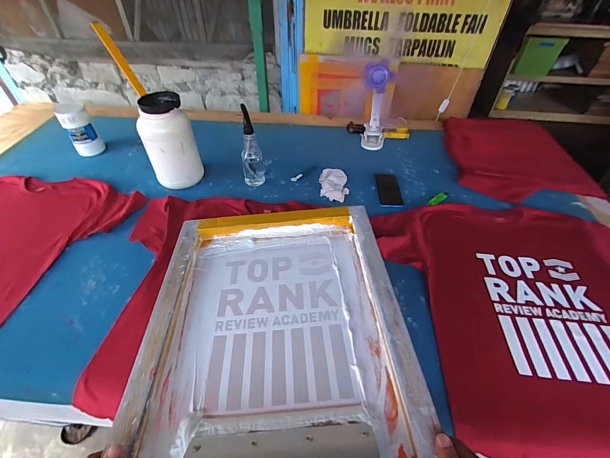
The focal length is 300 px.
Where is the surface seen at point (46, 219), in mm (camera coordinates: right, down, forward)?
(-776, -30, 912)

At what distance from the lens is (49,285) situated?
0.75 metres

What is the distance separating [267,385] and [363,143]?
1013mm

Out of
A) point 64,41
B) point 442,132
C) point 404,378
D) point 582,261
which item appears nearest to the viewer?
point 404,378

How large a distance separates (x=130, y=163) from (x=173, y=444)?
40.84 inches

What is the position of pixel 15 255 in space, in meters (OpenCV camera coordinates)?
(-0.789, 0.073, 0.828)

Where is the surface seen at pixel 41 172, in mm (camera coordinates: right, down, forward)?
(-955, -203, 1100)

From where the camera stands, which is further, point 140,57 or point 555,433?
point 140,57

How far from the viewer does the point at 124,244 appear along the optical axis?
2.757ft

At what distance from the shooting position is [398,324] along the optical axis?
52.8 centimetres

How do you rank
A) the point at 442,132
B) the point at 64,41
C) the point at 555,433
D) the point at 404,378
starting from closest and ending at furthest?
1. the point at 404,378
2. the point at 555,433
3. the point at 442,132
4. the point at 64,41

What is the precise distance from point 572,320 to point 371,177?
662 millimetres

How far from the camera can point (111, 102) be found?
5.284 ft

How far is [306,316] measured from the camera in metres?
0.59

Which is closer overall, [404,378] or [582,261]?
[404,378]

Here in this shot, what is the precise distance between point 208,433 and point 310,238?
1.428ft

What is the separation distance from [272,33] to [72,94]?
3.669 ft

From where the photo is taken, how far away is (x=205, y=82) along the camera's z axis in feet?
5.07

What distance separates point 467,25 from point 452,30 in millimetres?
58

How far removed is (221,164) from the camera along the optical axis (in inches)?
43.44

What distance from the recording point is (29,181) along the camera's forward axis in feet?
3.47

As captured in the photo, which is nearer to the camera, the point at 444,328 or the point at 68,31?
the point at 444,328

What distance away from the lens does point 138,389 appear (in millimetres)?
474
